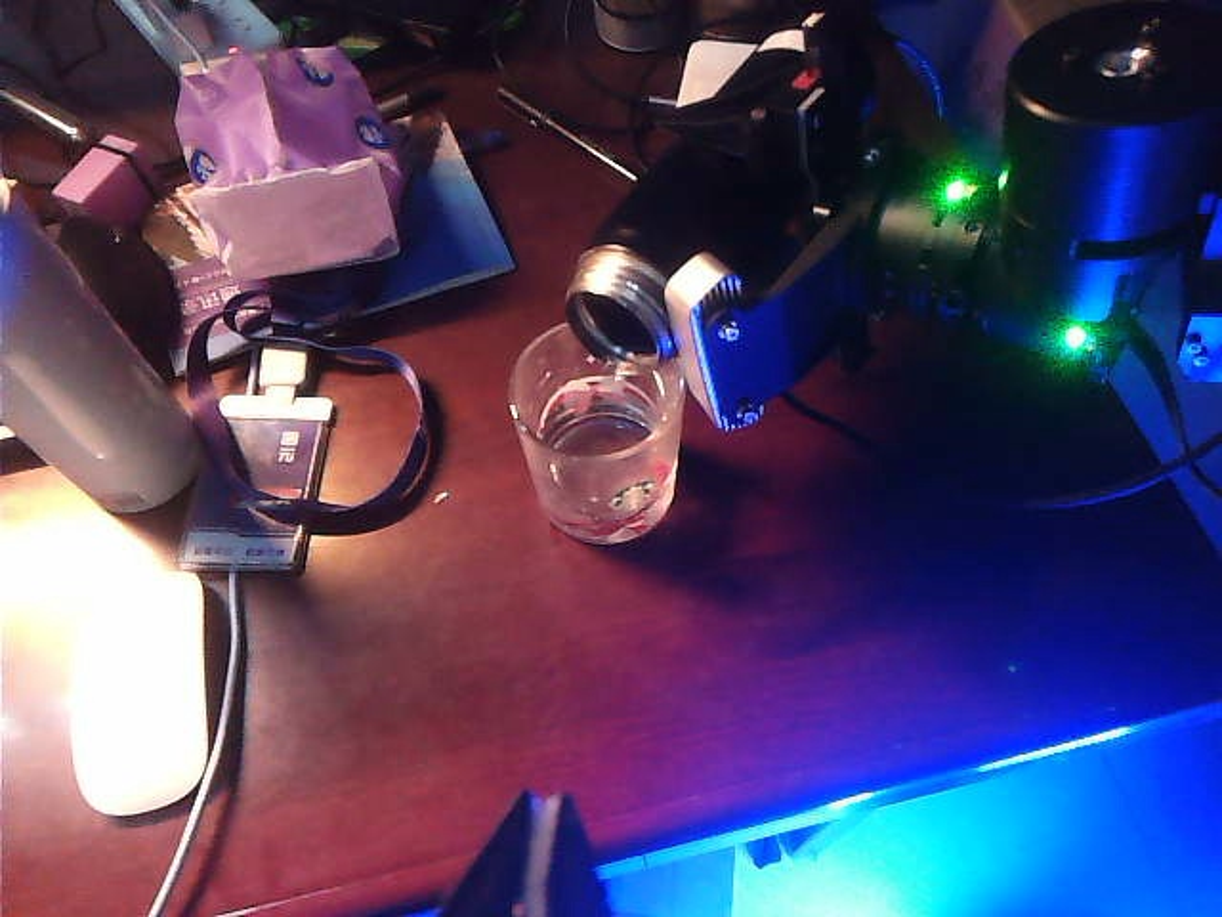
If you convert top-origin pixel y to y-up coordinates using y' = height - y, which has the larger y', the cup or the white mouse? the cup
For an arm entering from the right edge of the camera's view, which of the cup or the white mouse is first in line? the cup
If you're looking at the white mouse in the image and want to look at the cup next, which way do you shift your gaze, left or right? right
